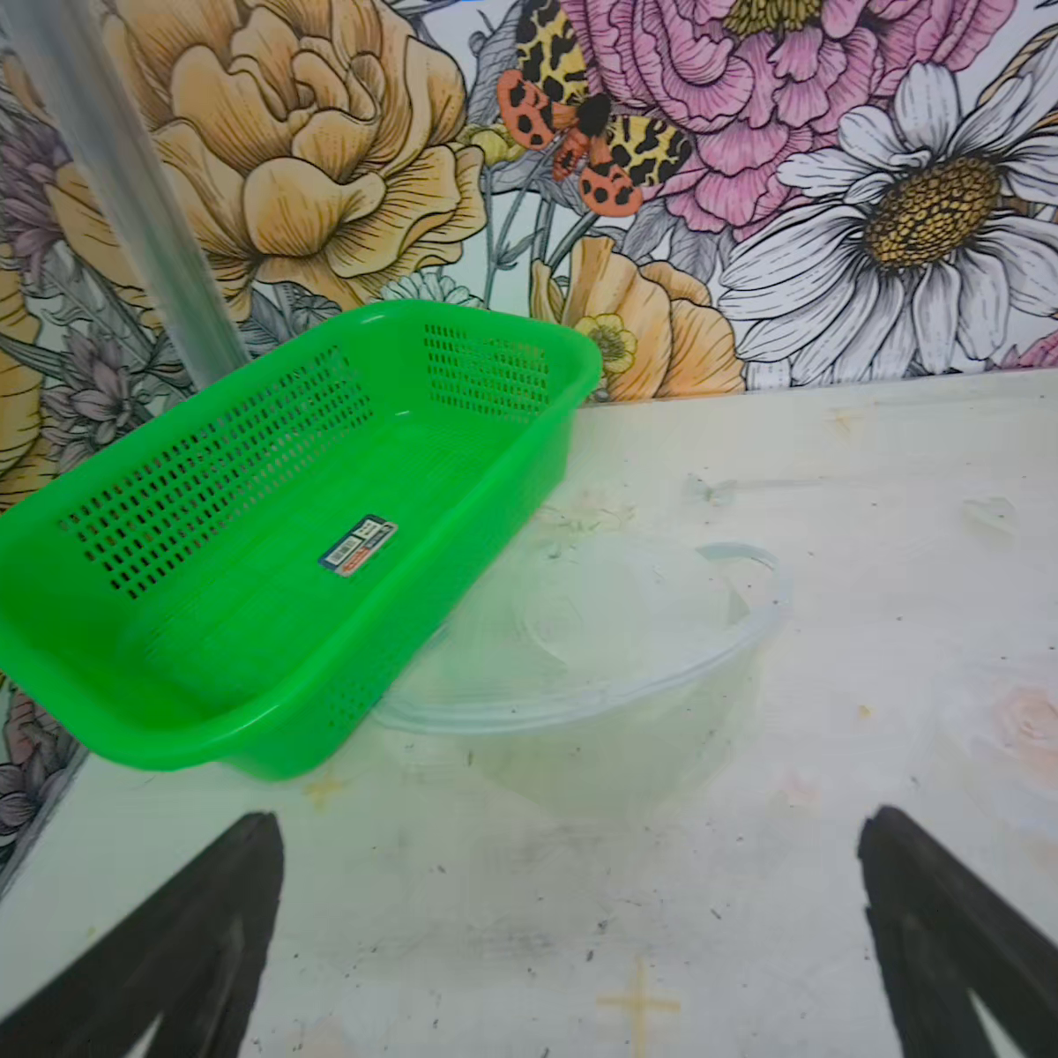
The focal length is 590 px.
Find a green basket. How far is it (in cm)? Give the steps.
Pixel: (169, 597)
Edges: (76, 735), (452, 306)
Apparent size = sqrt((452 - 76)^2 + (735 - 306)^2) = 570 px
Actual size: about 38.1 cm
Depth = focal length * actual size / apparent size = 590 * 38.1 / 570 = 39.4 cm
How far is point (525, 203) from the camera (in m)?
0.49
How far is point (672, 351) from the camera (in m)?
0.57
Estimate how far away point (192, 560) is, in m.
0.44
